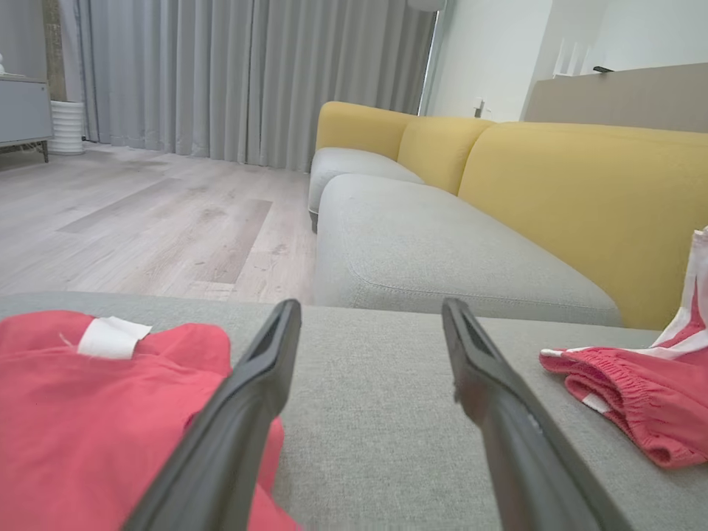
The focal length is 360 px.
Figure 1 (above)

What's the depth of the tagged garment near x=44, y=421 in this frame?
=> 16.0cm
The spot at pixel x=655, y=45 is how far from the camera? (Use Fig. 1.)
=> 131.4cm
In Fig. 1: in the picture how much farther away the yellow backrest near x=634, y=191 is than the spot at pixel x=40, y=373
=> 55.4cm
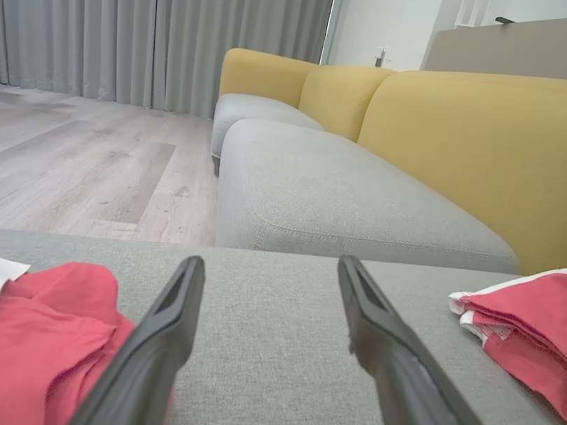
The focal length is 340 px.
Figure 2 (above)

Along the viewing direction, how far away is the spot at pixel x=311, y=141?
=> 115.6cm
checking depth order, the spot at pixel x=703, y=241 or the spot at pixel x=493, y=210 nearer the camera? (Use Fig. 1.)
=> the spot at pixel x=703, y=241
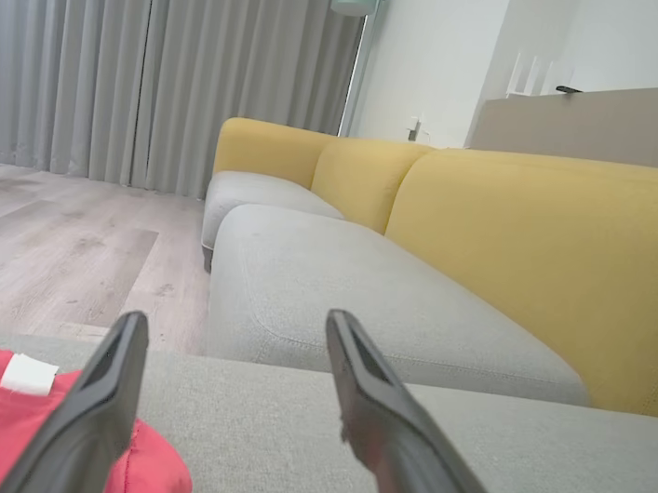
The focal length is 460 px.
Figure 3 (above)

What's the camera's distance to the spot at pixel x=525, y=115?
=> 170.5cm
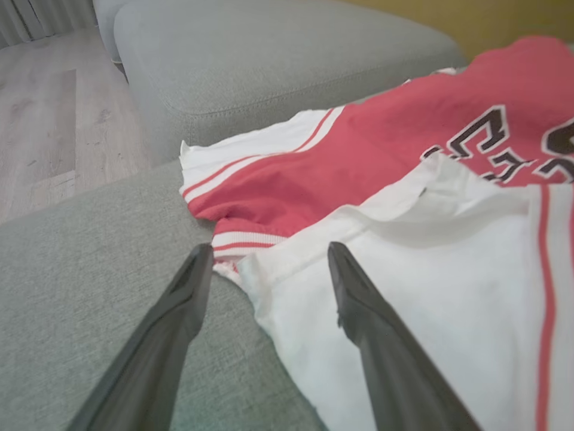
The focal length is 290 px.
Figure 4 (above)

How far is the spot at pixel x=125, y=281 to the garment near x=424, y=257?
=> 14.5cm
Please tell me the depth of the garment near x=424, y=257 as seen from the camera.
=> 13.7cm
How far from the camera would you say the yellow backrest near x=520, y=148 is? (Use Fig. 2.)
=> 77.4cm
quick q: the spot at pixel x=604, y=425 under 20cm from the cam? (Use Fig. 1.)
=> no
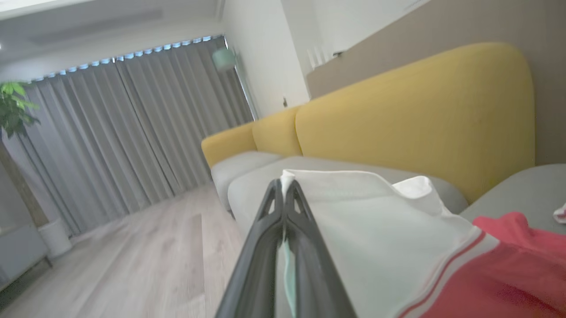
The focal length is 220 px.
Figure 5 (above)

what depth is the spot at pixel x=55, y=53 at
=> 245.6cm
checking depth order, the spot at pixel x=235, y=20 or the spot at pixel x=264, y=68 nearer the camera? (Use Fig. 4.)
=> the spot at pixel x=264, y=68
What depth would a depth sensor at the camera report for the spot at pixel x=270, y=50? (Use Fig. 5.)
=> 205.9cm
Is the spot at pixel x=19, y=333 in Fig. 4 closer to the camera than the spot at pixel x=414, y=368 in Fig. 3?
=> yes
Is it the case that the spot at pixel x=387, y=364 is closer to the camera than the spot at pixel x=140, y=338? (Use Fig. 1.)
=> no
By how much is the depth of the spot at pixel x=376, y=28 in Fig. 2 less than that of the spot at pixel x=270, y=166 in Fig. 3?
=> 48.4cm
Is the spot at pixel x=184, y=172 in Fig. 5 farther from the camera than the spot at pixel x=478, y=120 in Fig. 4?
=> yes
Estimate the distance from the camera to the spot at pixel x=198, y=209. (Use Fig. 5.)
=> 216.6cm
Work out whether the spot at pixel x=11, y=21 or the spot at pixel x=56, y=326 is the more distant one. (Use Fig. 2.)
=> the spot at pixel x=11, y=21
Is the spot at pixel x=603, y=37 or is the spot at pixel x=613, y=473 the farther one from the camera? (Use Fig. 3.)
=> the spot at pixel x=603, y=37
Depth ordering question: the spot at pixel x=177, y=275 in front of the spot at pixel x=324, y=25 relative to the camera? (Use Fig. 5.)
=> yes
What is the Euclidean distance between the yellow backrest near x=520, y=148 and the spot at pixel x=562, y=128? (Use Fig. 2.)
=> 8.9cm
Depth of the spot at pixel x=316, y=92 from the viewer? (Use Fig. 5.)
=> 169.4cm
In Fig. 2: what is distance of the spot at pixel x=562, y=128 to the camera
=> 69.5cm
